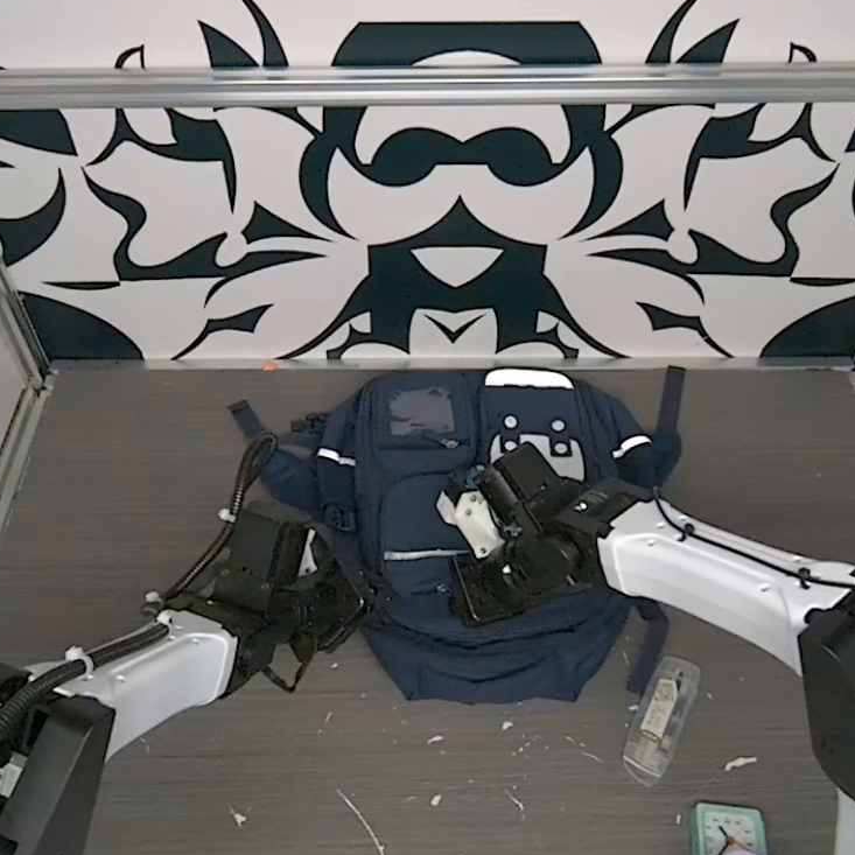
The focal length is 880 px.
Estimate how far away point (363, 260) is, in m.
1.16
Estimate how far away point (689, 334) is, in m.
1.27
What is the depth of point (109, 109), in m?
0.99
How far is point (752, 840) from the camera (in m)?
0.82
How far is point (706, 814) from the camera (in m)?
0.83
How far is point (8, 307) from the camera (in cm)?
117.3
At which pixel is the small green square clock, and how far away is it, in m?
(719, 828), 0.828 m
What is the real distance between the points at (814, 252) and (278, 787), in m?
0.94
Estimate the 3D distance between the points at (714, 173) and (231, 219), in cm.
59.4
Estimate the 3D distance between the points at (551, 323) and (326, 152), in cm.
40.1
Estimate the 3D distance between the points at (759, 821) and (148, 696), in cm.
58.9
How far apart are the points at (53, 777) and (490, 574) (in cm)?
44.5
